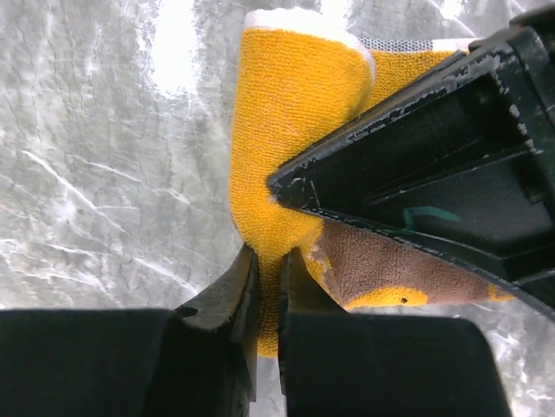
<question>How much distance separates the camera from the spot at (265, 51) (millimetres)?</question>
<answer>It's 116 millimetres away.</answer>
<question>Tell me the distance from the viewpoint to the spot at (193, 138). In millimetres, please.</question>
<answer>It's 152 millimetres away.</answer>
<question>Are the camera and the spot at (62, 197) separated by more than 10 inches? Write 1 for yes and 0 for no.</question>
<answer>0</answer>
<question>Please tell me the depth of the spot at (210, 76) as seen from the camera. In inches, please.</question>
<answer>About 5.8 inches.</answer>
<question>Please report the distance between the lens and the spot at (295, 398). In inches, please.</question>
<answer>Estimated at 1.1 inches.</answer>
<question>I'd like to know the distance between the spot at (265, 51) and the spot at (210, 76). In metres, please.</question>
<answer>0.041 metres</answer>
